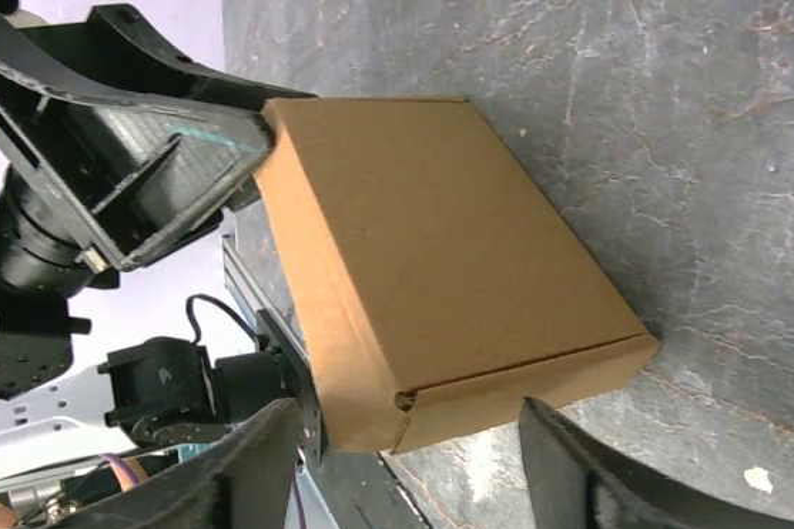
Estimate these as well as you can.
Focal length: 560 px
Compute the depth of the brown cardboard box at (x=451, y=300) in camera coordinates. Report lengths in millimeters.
approx. 151 millimeters
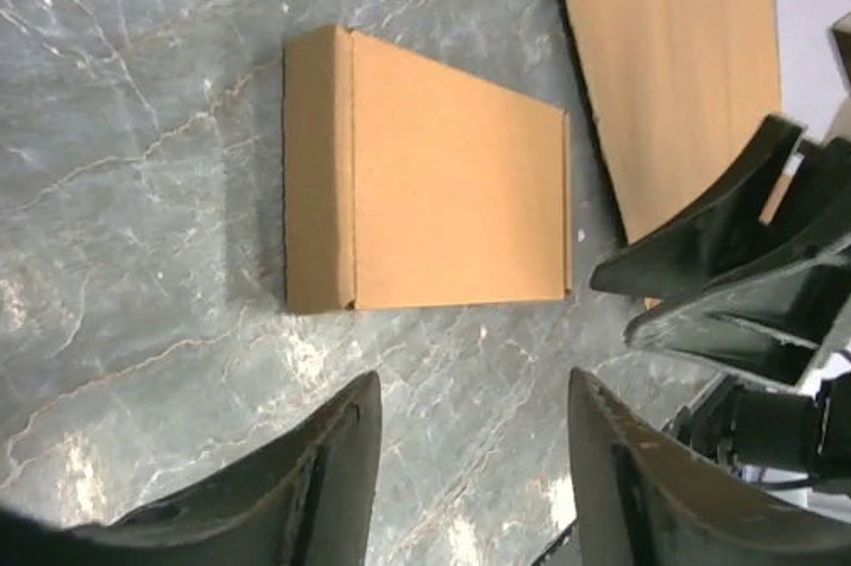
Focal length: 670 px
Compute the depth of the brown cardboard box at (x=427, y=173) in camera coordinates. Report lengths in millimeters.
approx. 219 millimeters
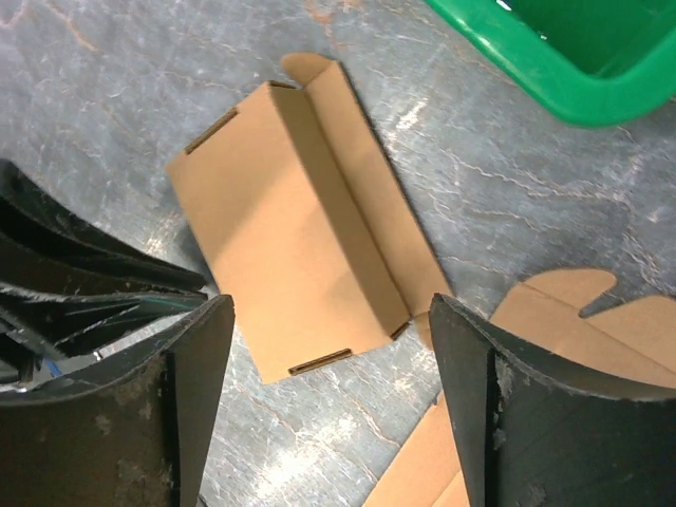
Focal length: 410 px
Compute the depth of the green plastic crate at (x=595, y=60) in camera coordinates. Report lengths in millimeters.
approx. 155 millimeters
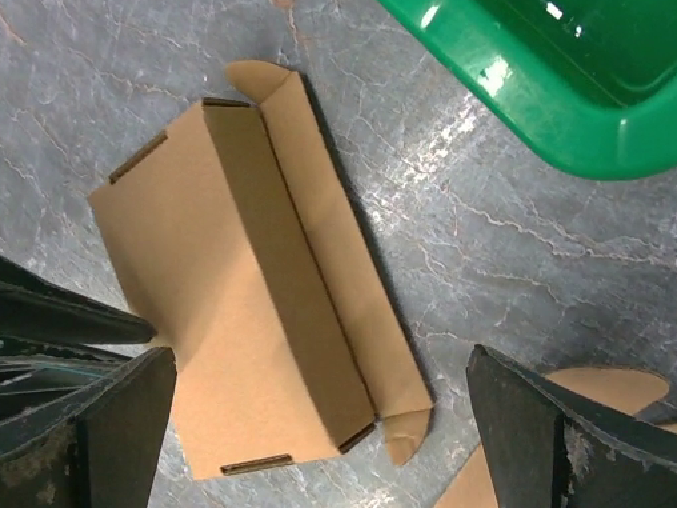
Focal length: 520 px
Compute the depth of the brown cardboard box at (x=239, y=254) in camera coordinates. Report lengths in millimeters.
approx. 180 millimeters
